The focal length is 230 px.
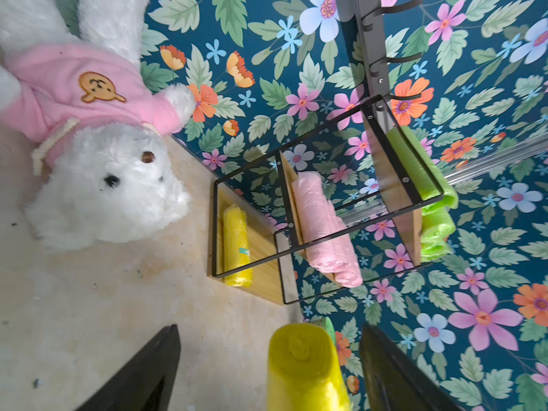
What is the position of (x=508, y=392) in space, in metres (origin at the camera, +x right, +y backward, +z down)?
(0.541, -0.524, 0.403)

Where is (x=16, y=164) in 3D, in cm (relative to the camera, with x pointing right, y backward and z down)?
(-24.9, -22.3, -3.8)

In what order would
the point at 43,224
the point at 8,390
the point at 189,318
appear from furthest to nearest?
the point at 189,318
the point at 43,224
the point at 8,390

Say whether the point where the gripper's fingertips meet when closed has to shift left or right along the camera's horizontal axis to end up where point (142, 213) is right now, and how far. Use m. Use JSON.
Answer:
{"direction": "left", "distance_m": 0.135}

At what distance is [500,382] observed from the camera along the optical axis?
21.09 inches

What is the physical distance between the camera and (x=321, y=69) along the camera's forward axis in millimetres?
444

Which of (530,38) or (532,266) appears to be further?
(532,266)

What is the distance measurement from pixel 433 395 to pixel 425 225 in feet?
1.161

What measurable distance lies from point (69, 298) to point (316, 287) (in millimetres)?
728

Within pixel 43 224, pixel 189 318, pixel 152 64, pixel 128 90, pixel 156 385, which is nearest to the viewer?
pixel 156 385

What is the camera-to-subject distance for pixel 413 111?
1.780 ft

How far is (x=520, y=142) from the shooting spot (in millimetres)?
672

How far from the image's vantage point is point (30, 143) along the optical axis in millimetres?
239

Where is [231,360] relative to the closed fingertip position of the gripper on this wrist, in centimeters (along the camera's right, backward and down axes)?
(-7.2, -29.2, 19.5)

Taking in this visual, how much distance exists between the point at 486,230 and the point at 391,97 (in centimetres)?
51.2

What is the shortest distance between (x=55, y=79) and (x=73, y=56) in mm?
31

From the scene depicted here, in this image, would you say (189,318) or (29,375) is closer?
(29,375)

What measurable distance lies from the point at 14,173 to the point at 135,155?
11.5 cm

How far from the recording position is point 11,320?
0.183 metres

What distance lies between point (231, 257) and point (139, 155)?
24.7cm

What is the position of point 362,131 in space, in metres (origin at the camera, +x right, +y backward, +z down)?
(0.221, -0.578, -0.175)

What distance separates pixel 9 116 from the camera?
20.3 centimetres

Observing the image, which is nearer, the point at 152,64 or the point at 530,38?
the point at 152,64

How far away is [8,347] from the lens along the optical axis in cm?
17.7

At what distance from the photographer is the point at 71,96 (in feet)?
0.729

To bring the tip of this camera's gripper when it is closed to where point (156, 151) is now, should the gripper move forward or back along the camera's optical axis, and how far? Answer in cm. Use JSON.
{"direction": "forward", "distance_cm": 14.1}

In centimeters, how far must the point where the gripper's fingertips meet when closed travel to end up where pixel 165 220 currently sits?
22.3
